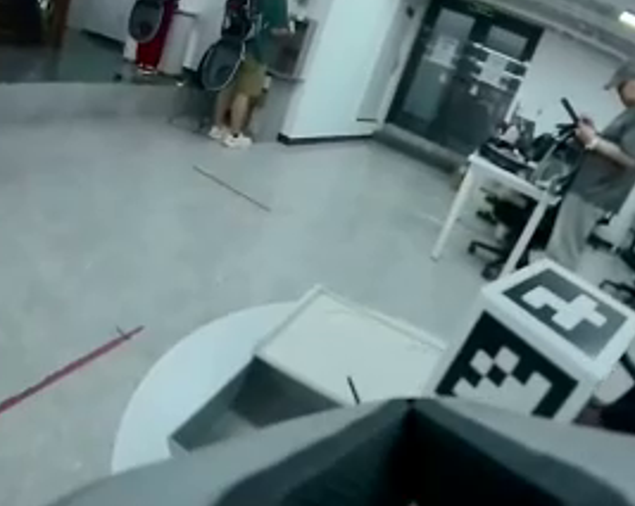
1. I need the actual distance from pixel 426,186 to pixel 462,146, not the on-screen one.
142.7 centimetres.
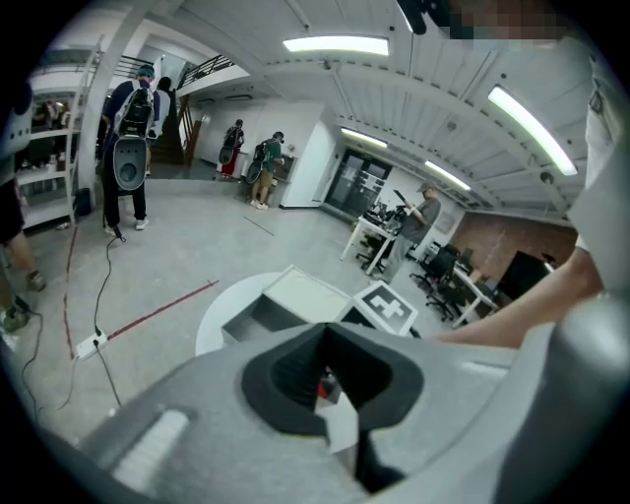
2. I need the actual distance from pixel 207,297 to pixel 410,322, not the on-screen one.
130.9 centimetres.
